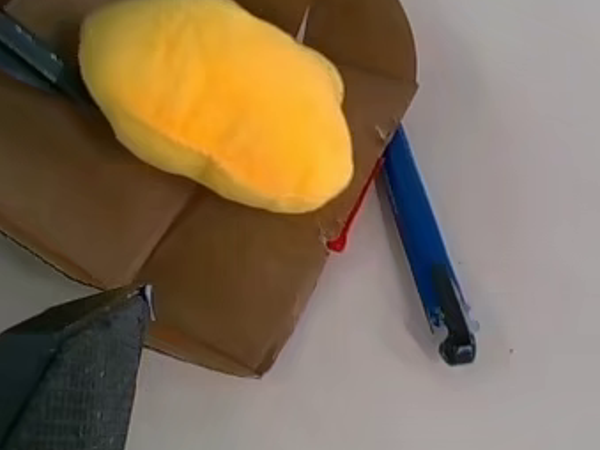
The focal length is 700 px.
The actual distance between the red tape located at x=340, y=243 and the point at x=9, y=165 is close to 112 millimetres.
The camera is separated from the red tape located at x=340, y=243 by 257 millimetres.
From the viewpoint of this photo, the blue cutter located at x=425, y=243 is 256 millimetres away.
